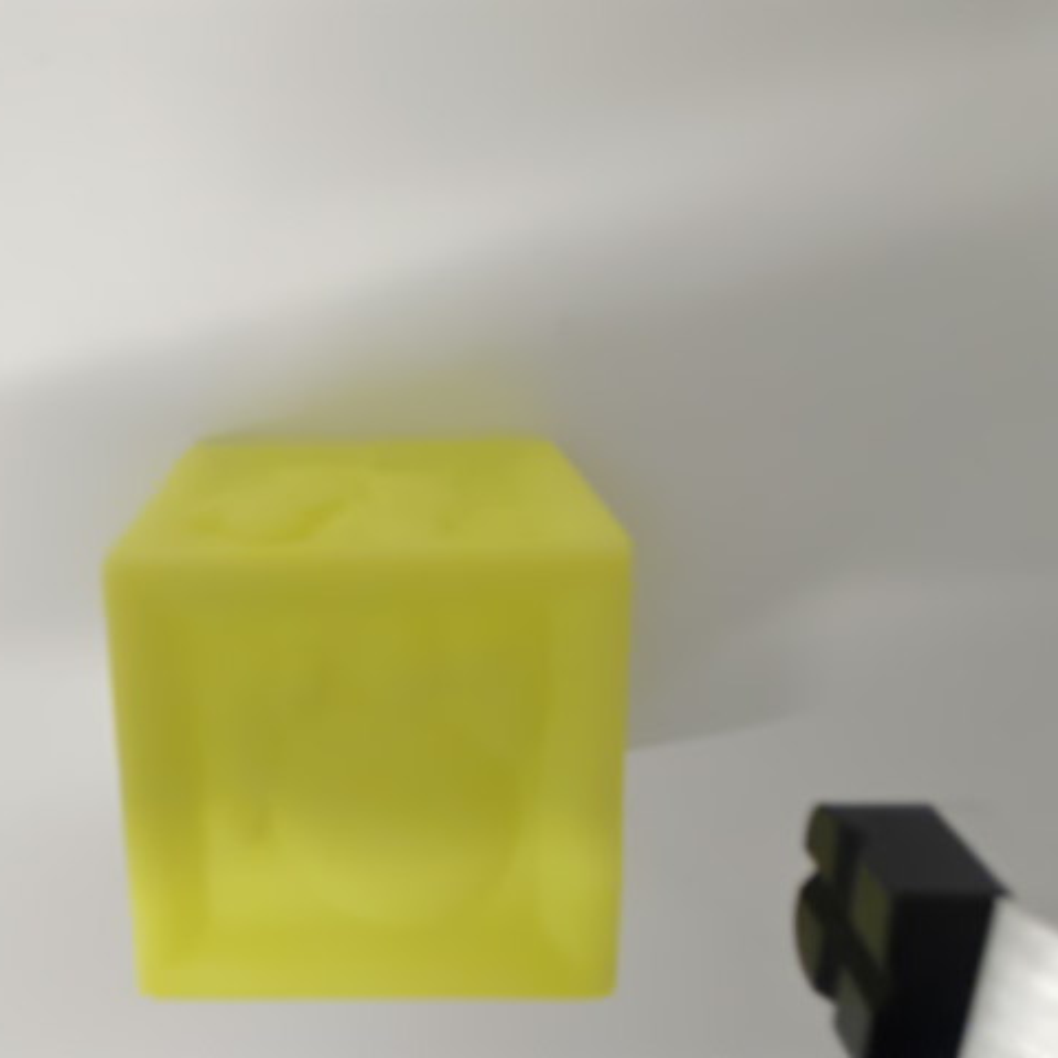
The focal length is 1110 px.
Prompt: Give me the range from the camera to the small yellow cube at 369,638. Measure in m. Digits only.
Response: 0.113

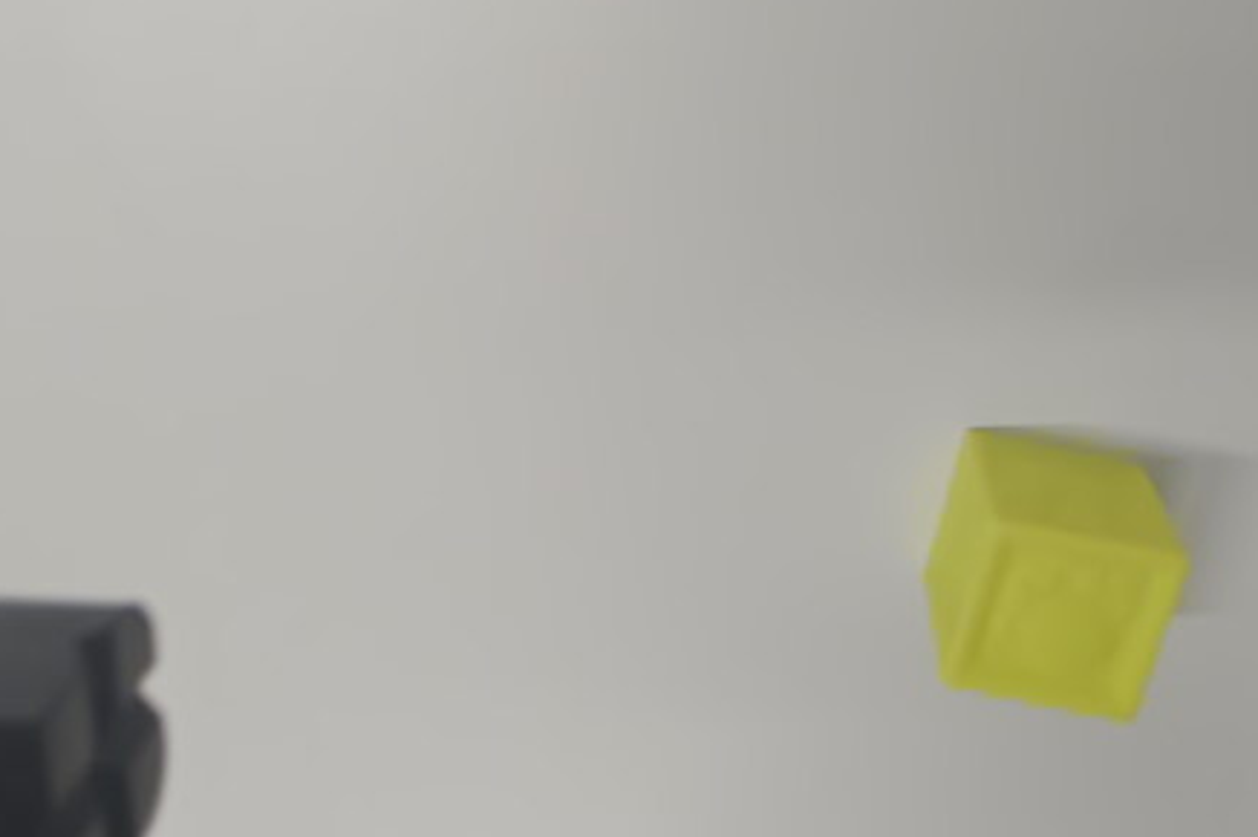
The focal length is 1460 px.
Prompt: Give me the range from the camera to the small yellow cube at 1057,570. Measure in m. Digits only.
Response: 0.393

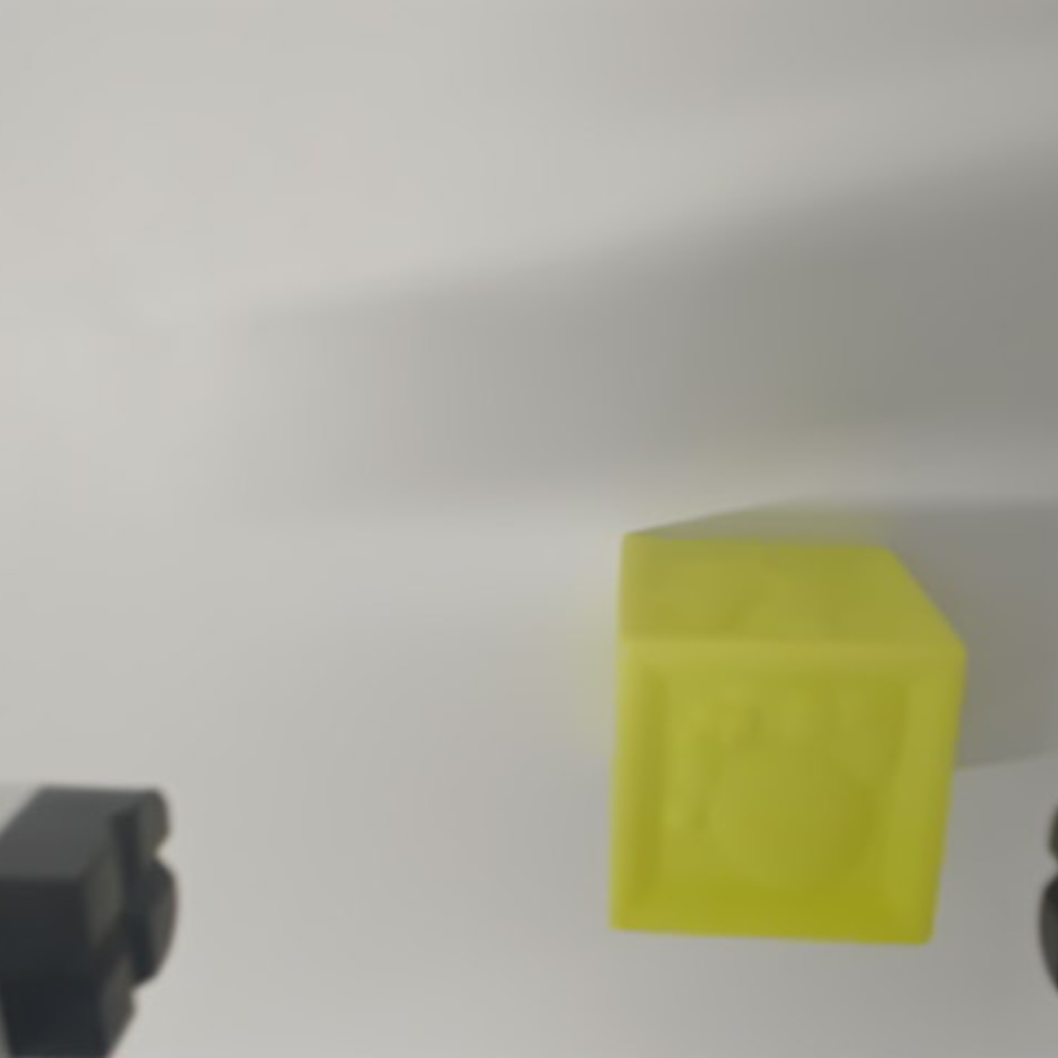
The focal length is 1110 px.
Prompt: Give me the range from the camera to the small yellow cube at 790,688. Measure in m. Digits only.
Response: 0.176

